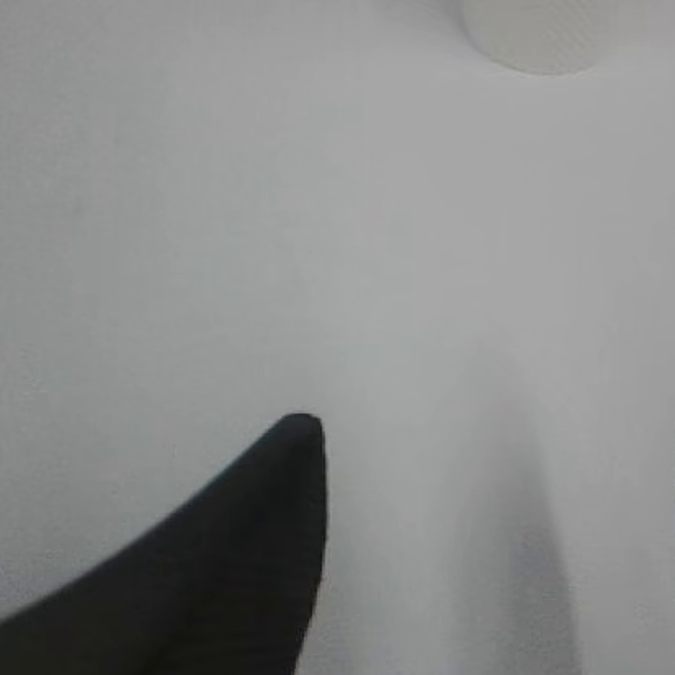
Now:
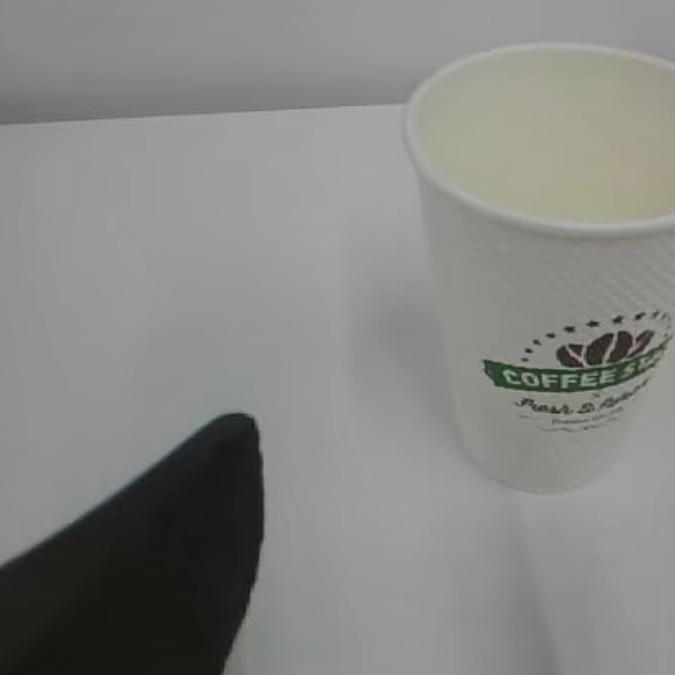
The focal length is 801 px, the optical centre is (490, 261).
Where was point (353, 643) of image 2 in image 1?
[377, 147]
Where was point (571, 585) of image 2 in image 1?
[557, 128]
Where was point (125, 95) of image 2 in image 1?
out of view
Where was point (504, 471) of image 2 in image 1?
[506, 48]
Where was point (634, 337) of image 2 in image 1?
out of view
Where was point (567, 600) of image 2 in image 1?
[554, 136]
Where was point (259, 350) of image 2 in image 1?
out of view
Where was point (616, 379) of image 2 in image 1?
out of view
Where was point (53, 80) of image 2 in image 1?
out of view
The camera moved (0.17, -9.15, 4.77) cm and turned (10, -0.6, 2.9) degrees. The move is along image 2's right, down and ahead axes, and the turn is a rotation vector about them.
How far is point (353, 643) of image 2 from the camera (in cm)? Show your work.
In image 1: (377, 147)
Lens distortion: small
With the camera's turn undone = (377, 147) rotated by (-10, 0.6, -2.9) degrees = (384, 293)
Shift in y = 293 - 643 = -350 px
Pixels from centre = 293 - 261 = 32 px
Depth = (focal length * move down - pixels from centre * move ahead) / shift = (801 * (-9.15) - 32 * 4.77) / (-350) = (-7329.15 - 152.64) / (-350) = -7481.79 / (-350) = 21.4 cm
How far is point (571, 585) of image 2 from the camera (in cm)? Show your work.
In image 1: (557, 128)
Lens distortion: small
With the camera's turn undone = (557, 128) rotated by (-10, 0.6, -2.9) degrees = (561, 266)
Shift in y = 266 - 585 = -319 px
Pixels from centre = 266 - 261 = 5 px
Depth = (focal length * move down - pixels from centre * move ahead) / shift = (801 * (-9.15) - 5 * 4.77) / (-319) = (-7329.15 - 23.85) / (-319) = -7353 / (-319) = 23.1 cm
